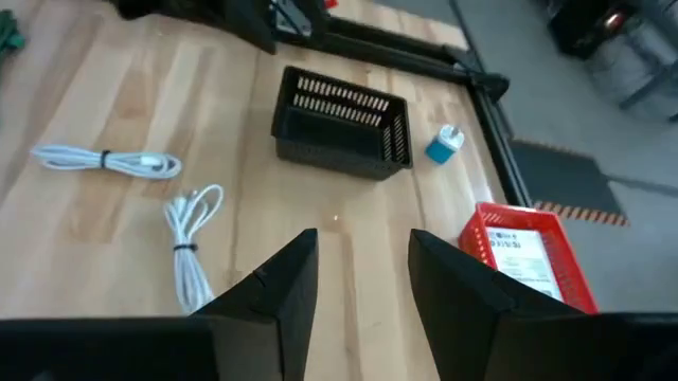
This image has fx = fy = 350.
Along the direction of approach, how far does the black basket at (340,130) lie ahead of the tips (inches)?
13.4
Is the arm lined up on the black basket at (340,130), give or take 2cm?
No.
